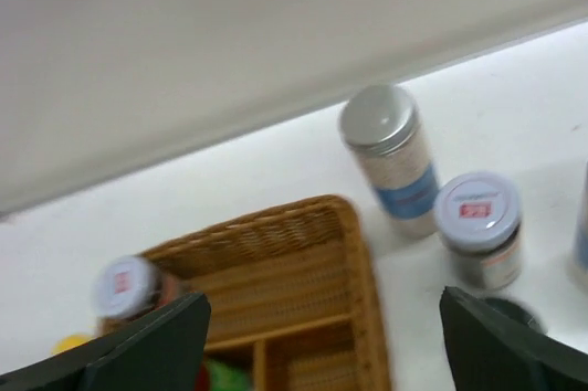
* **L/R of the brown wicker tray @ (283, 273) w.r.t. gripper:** Left
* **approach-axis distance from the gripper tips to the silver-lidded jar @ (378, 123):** 0.188 m
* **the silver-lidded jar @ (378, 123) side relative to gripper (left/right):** Right
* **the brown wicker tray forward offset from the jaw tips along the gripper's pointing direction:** 0.190 m
